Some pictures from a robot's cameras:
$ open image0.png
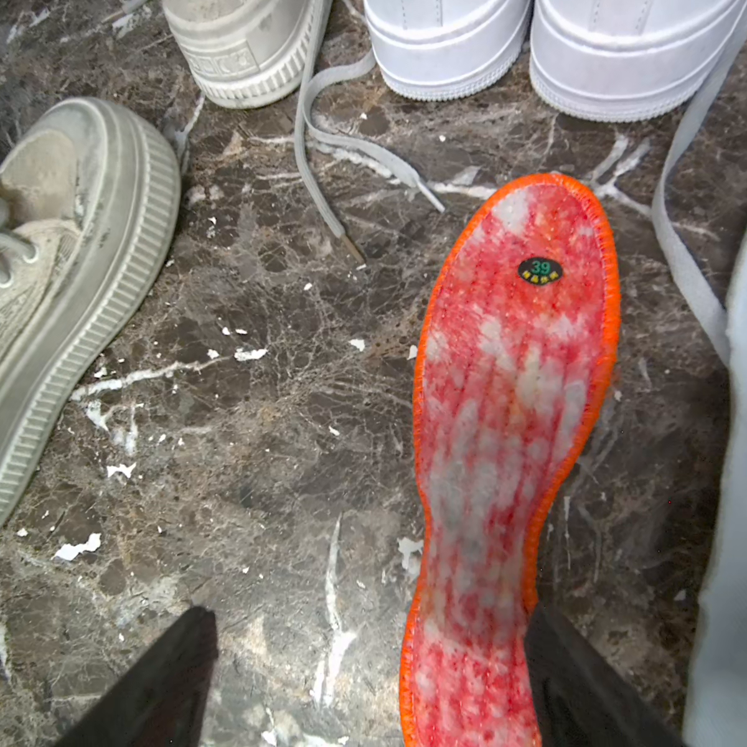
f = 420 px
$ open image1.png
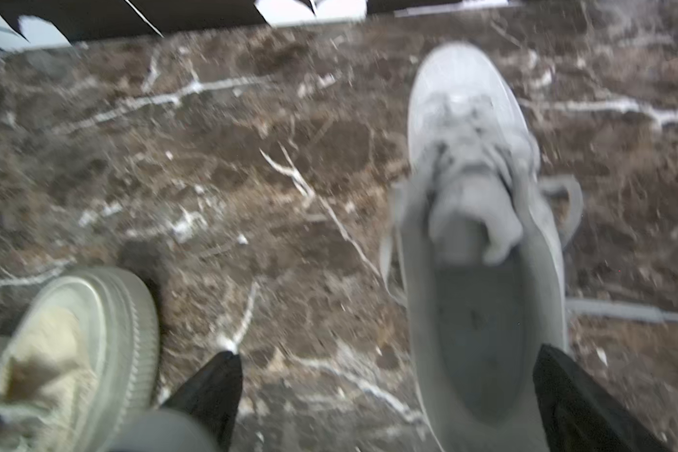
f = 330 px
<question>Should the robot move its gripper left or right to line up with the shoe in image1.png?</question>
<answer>Left</answer>
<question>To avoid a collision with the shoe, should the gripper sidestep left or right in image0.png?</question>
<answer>Left</answer>
